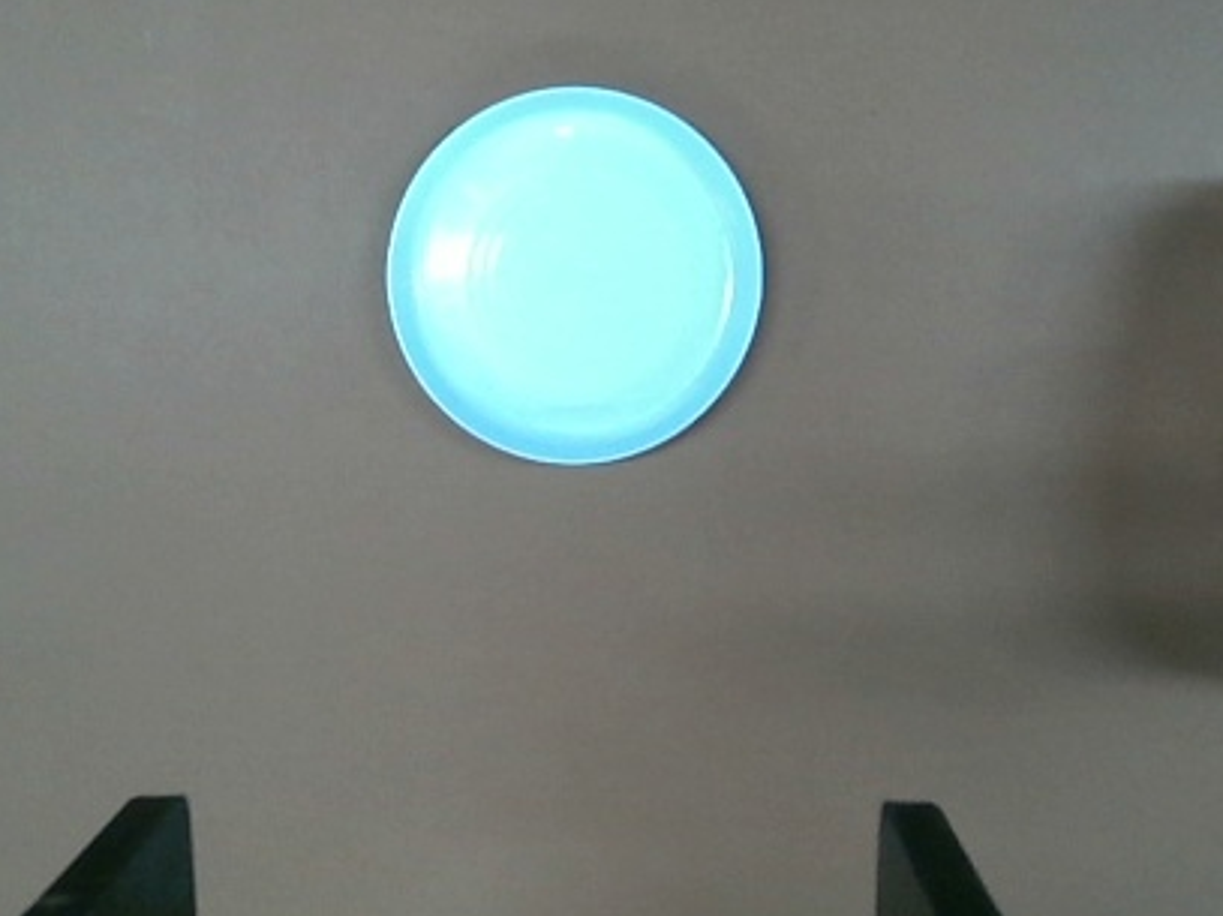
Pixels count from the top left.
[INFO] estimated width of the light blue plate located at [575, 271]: 0.19 m
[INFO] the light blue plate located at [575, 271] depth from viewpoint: 0.59 m
